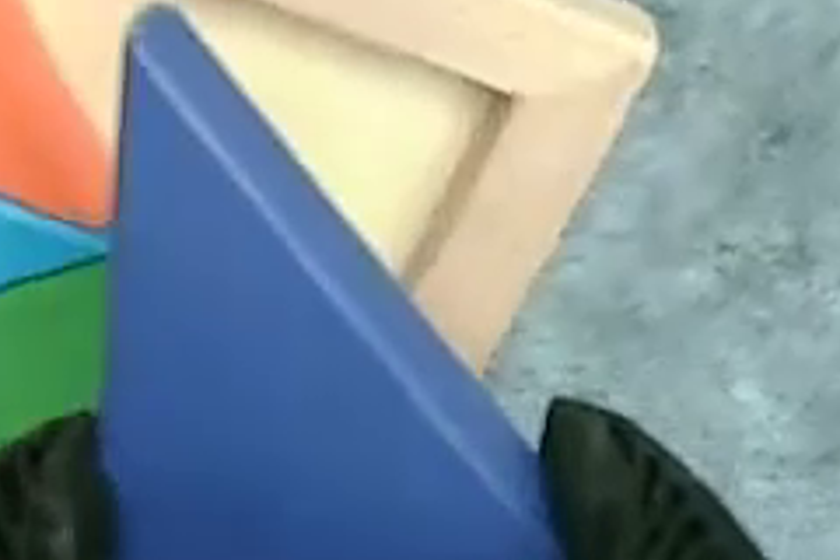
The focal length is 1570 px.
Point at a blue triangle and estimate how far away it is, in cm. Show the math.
Location: (330, 495)
Endpoints: (103, 413), (523, 438)
Apparent span = sqrt((523 - 103)^2 + (438 - 413)^2) = 421 px
Real span ≈ 3.2 cm
Distance from the camera = focal length * real span / apparent span = 1570 * 3.2 / 421 = 11.9 cm
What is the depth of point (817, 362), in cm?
16.7
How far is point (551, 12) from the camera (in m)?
0.14
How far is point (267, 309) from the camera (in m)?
0.11
